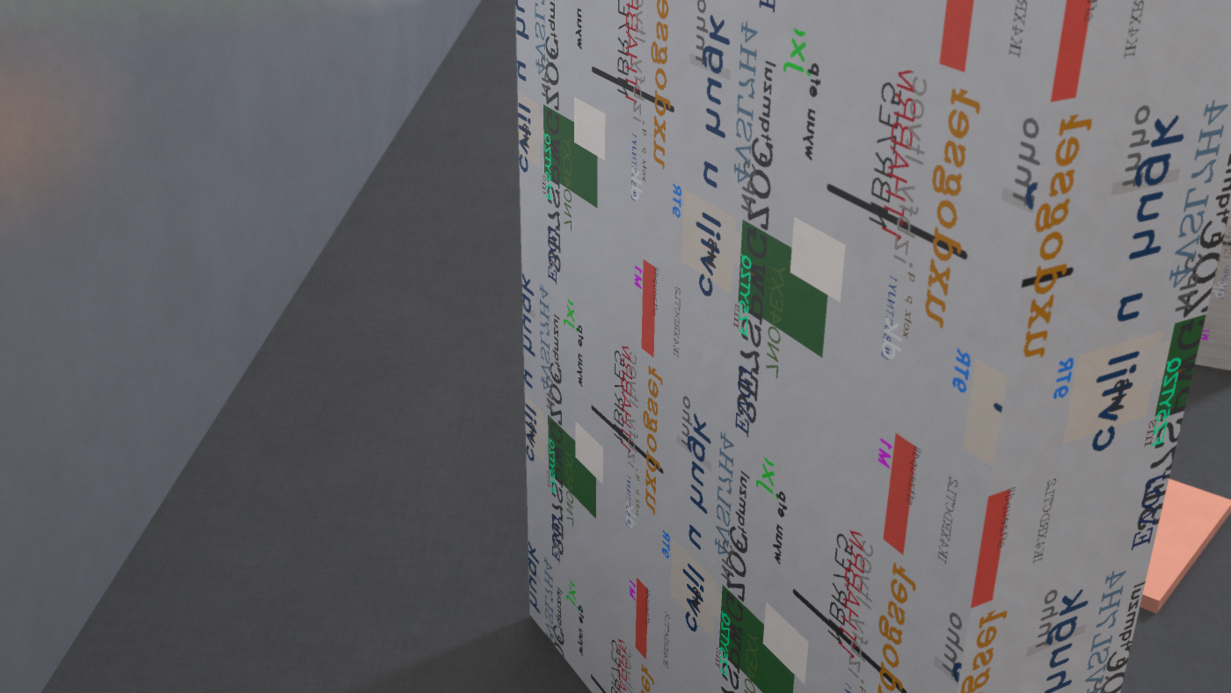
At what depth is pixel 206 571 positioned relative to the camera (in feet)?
1.695

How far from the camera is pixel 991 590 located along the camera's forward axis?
0.885 ft

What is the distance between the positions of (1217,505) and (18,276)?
0.461m

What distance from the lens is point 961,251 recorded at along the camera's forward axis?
24.9 cm

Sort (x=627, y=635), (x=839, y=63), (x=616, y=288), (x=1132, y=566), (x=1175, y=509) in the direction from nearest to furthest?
(x=839, y=63) < (x=1132, y=566) < (x=616, y=288) < (x=627, y=635) < (x=1175, y=509)

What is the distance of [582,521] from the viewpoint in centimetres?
43.2

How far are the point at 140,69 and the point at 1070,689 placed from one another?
40.4cm

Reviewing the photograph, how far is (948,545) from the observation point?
0.271 meters

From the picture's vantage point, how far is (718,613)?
0.363m

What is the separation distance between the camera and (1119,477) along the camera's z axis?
0.276 m

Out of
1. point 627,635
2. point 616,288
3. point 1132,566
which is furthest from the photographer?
point 627,635

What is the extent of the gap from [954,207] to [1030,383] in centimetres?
3.5

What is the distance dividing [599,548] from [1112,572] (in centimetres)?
17.6

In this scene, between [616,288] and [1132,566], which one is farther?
[616,288]

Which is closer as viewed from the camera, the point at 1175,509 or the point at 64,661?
the point at 64,661

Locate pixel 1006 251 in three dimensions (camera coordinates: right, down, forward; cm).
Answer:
(6.9, -1.7, 23.9)

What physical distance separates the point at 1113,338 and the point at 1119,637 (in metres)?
0.082

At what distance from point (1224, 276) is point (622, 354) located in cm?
40.1

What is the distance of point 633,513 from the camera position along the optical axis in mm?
397

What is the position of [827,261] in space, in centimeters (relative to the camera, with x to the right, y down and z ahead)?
(4.5, -1.8, 28.6)

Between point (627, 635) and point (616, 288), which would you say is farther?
point (627, 635)

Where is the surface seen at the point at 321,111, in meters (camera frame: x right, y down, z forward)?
(-0.171, -0.137, 0.788)

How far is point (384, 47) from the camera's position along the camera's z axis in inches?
37.46
